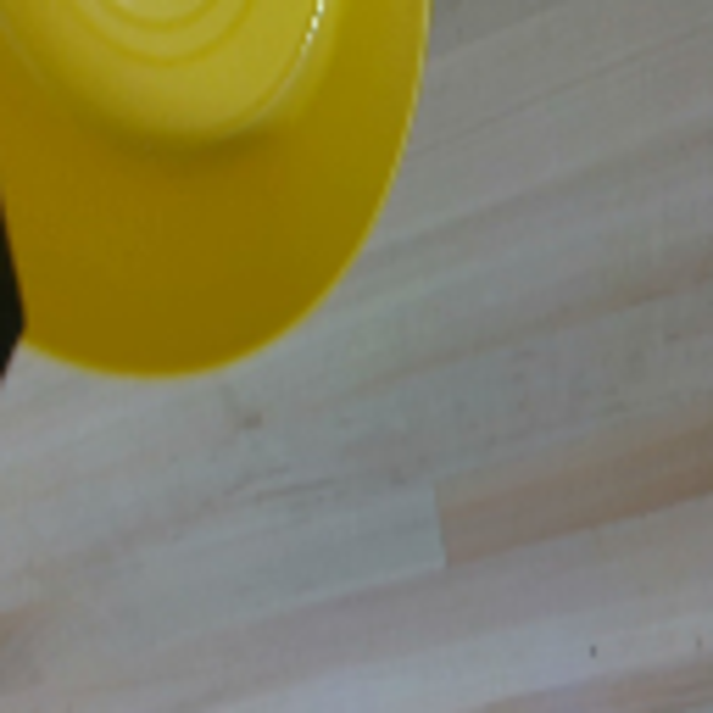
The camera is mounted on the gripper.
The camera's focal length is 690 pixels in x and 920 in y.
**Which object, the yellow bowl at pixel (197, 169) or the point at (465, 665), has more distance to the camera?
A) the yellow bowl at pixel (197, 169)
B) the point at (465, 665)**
B

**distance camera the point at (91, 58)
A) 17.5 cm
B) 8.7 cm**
A

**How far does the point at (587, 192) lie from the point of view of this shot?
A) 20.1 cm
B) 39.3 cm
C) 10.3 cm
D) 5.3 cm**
A

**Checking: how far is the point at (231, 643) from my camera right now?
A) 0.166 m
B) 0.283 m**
B

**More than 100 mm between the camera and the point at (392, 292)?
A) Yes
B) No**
A

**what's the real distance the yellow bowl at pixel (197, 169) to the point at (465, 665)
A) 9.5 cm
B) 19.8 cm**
B

